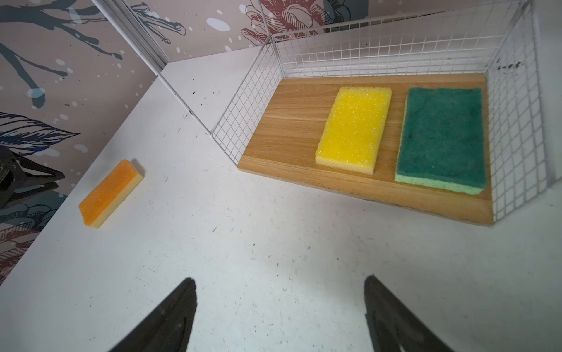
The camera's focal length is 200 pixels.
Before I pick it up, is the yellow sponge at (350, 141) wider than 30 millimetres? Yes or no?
yes
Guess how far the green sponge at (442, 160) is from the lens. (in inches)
About 7.5 inches.
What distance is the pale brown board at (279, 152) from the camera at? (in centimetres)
About 28.9 centimetres from the camera.
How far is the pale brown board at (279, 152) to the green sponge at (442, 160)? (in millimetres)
roughly 186 millimetres
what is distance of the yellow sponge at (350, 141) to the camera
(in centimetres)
Somewhere near 23.6 centimetres.
